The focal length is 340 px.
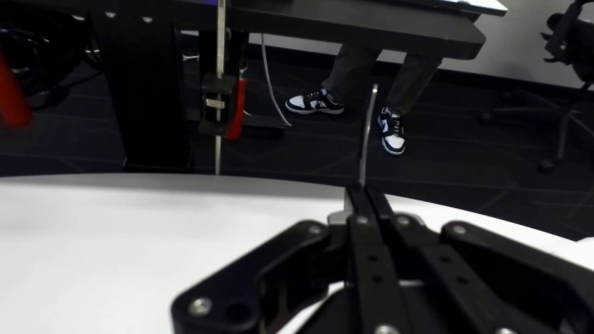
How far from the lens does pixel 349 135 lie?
156.7 centimetres

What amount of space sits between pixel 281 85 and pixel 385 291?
167.0cm

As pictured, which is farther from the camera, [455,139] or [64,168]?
[455,139]

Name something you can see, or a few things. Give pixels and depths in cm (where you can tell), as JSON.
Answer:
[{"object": "bench", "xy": [116, 241], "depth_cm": 24.9}, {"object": "spoon", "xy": [367, 131]}]

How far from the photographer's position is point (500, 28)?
1961 millimetres

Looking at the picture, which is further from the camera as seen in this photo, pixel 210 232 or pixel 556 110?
pixel 556 110

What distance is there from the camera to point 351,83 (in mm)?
1400

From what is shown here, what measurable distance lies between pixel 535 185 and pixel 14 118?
1.907 m

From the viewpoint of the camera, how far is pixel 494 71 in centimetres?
216.6

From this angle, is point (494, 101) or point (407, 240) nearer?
point (407, 240)

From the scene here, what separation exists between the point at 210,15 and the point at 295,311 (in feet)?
0.638

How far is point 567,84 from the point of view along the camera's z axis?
7.426 feet

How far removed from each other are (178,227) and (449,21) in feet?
0.915

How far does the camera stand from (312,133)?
4.972 ft

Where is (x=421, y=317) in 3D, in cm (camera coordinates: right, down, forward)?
(3.0, 3.7, 8.4)

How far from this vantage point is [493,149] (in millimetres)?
1761

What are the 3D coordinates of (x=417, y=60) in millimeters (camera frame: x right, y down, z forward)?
(453, -412, 1306)

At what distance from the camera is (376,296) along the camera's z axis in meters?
0.081
